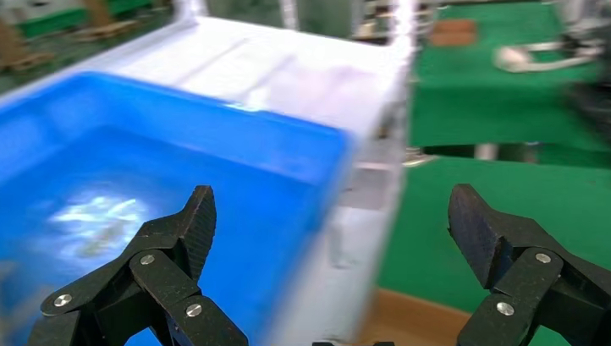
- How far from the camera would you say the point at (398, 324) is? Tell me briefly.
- 0.546 meters, roughly.
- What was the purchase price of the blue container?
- The photo cannot show that.
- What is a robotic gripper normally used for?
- Grasping and moving objects.
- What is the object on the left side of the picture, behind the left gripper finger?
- It is an open blue plastic bin.
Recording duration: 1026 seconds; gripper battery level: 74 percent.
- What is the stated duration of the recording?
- 1026 seconds.
